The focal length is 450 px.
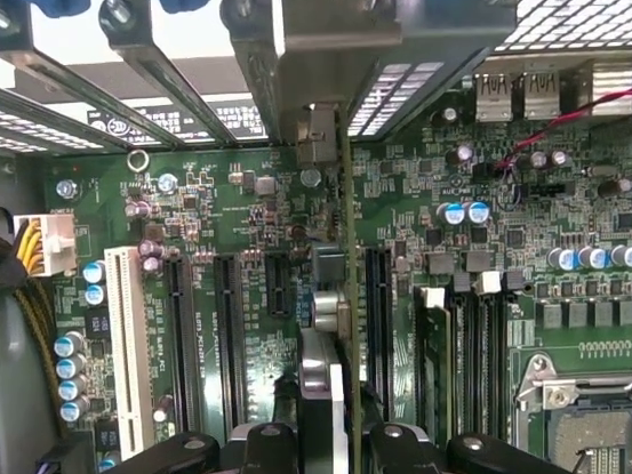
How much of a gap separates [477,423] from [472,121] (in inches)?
4.90

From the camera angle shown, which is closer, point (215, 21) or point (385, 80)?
point (215, 21)

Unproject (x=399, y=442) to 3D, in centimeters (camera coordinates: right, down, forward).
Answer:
(1.9, 4.6, 10.0)

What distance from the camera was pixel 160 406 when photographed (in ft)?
0.59

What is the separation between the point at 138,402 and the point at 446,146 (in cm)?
16.0

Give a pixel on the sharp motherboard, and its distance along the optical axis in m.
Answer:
(230, 201), 0.183 m

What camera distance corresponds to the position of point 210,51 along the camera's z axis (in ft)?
0.28

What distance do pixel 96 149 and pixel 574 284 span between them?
0.20 meters

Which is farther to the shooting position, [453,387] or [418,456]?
[453,387]

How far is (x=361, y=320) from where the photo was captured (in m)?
0.18

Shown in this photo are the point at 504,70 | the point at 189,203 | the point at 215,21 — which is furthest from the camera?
the point at 189,203

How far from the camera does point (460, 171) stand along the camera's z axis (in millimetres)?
186

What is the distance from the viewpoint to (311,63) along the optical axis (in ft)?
0.27

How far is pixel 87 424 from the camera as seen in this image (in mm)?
183

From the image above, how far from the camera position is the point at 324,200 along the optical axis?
0.607ft

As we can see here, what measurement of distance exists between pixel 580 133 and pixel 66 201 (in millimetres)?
210

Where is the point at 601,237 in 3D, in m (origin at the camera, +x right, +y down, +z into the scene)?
(0.118, 0.000, 0.189)

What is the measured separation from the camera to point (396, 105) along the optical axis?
0.12 metres
